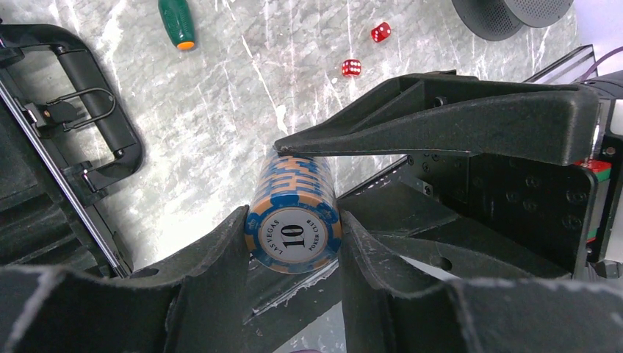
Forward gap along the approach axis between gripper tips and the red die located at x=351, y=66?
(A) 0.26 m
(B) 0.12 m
A
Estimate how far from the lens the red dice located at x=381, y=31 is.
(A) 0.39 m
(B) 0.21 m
A
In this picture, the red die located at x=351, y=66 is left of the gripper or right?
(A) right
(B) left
A
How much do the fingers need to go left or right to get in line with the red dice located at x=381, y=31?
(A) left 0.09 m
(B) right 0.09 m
B
